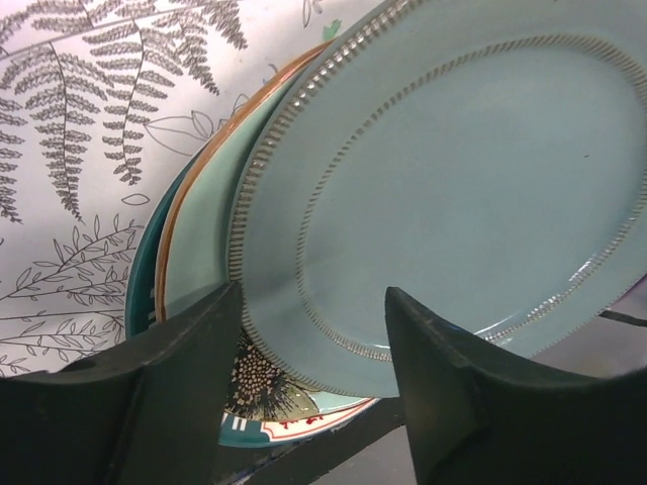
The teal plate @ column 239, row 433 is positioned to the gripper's left.
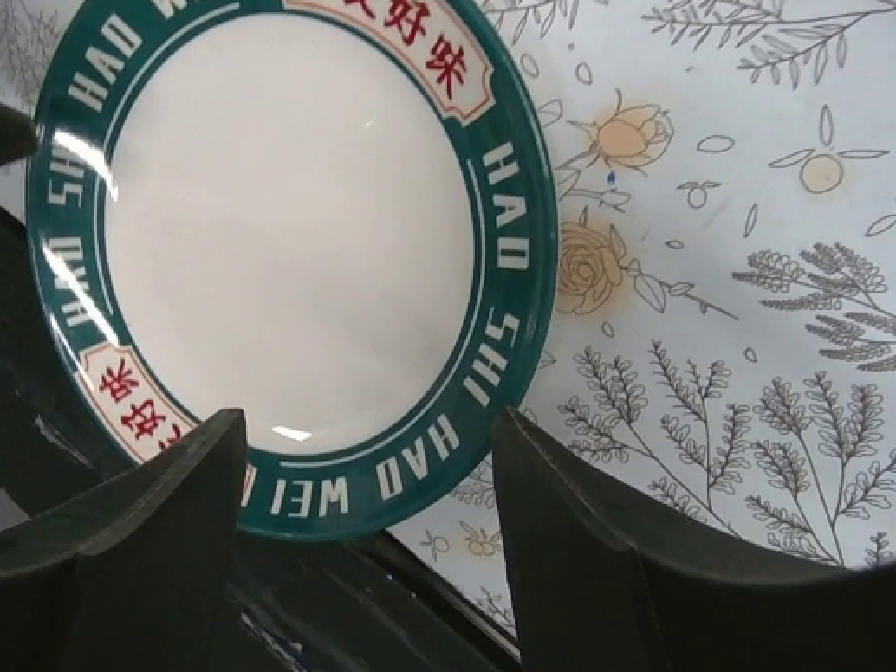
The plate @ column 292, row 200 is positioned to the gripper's left.
